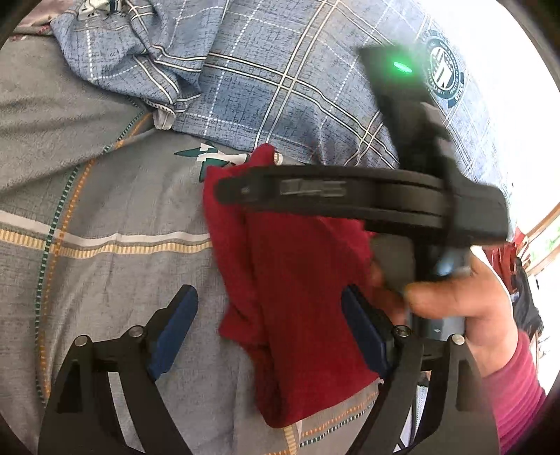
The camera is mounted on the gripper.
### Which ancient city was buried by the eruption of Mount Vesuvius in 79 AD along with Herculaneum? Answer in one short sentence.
Pompeii was buried by the eruption along with Herculaneum.

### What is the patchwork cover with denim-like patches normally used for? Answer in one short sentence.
It is normally used to cover a bed or a sofa.

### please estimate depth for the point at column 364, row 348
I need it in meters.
Around 0.076 meters

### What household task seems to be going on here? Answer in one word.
Laundry

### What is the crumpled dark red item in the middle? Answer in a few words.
A piece of fabric

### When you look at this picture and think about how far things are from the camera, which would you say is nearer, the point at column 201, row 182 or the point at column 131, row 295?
The point at column 131, row 295

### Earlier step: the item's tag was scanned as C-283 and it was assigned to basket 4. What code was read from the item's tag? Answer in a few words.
C-283

